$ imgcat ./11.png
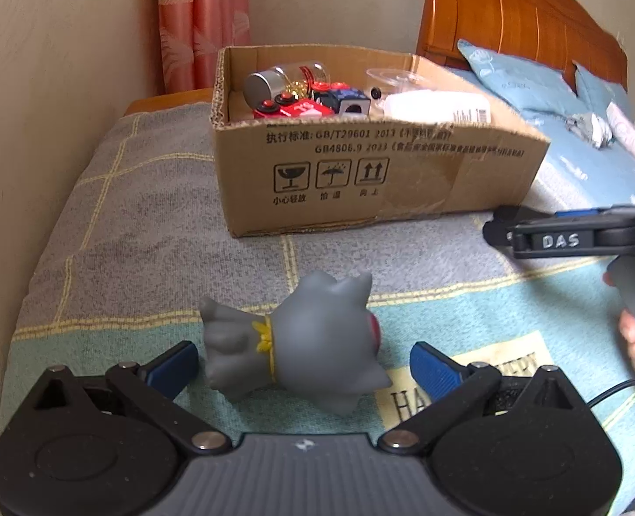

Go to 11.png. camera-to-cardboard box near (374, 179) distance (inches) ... 7.5
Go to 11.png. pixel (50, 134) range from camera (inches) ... 7.9
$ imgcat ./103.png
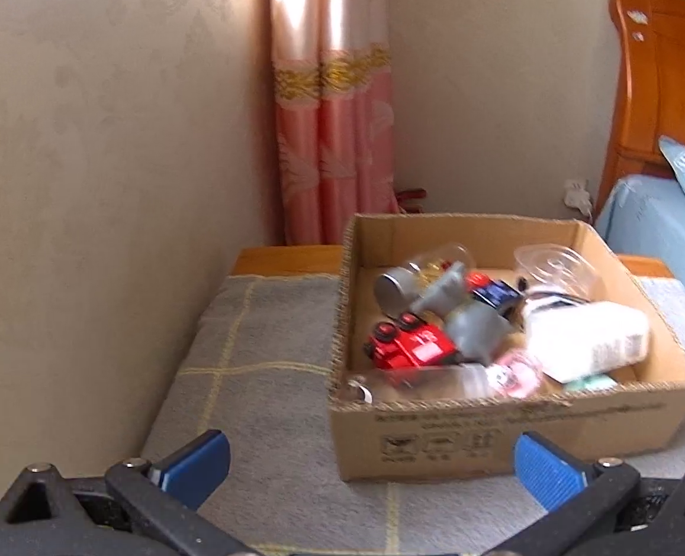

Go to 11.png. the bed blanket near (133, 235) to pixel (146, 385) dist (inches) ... 5.7
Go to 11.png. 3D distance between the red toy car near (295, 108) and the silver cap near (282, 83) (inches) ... 2.4
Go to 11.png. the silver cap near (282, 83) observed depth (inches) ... 10.7
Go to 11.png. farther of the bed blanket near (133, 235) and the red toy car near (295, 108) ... red toy car
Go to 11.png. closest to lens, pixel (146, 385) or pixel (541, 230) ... pixel (146, 385)
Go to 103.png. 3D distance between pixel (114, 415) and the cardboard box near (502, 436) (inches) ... 10.4
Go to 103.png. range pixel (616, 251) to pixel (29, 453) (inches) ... 53.0
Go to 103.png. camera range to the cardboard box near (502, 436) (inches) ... 9.2
